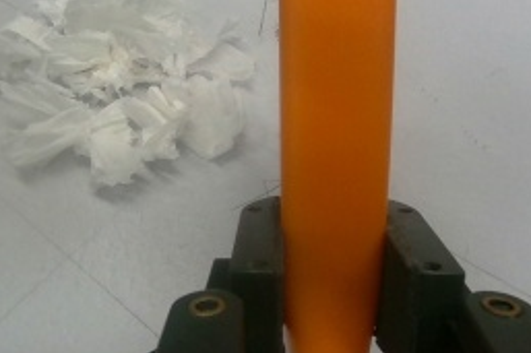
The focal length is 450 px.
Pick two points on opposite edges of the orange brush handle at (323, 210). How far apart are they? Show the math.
Physical size ≈ 2.0 cm
Endpoints: (282, 210), (385, 210)
Size in the image = 385 − 282 = 103 px
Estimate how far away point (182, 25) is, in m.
0.26
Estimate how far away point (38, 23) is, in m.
0.25
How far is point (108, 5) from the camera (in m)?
0.27
